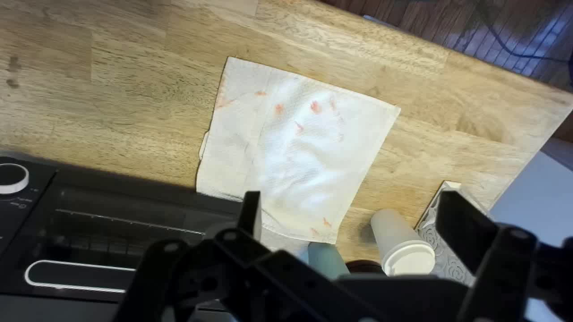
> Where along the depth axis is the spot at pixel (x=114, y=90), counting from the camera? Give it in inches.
Roughly 17.0 in.
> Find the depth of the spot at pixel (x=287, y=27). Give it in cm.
Roughly 41.9 cm.
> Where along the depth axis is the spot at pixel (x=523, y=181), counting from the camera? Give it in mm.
Roughly 1074 mm.
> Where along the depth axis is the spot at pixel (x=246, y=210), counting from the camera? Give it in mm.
Roughly 135 mm.
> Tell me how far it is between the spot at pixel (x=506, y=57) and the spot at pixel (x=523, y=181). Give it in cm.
Roughly 58.1 cm.
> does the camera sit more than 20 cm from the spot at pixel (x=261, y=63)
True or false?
True.
